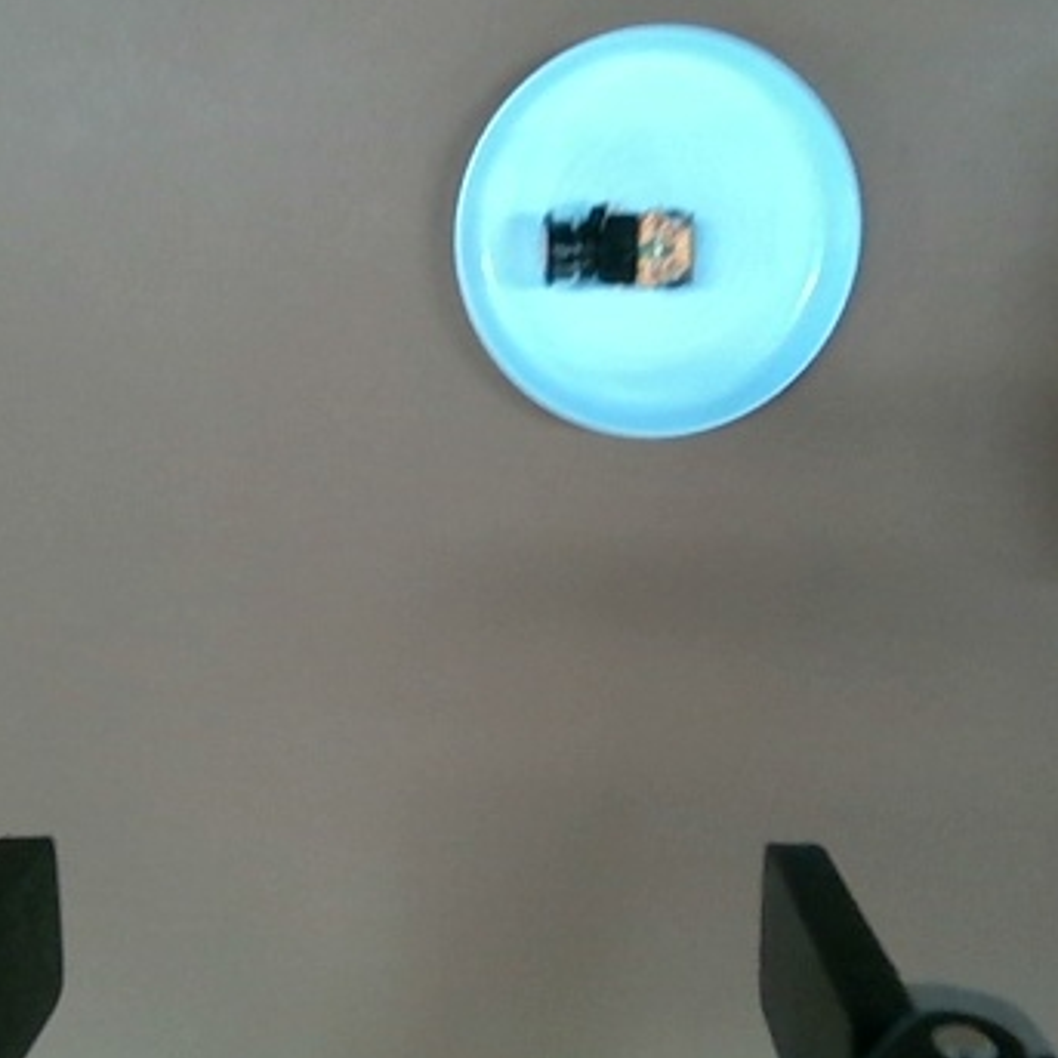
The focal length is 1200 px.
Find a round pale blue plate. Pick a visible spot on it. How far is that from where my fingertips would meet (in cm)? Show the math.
Where the fingertips would meet: at (409, 909), depth ≈ 16.4 cm
Round pale blue plate: at (643, 118), depth ≈ 55.4 cm
Forward = object depth - fingertip depth = 55.4 - 16.4 = 39.0 cm
Right of the fingertips ≈ 8.4 cm
Down from the fingertips ≈ -21.9 cm
Distance = √(forward² + right² + down²) = √(39.0² + 8.4² + (-21.9)²) = 45.5 cm
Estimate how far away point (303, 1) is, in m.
0.55
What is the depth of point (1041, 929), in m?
0.64
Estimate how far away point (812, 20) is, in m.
0.55
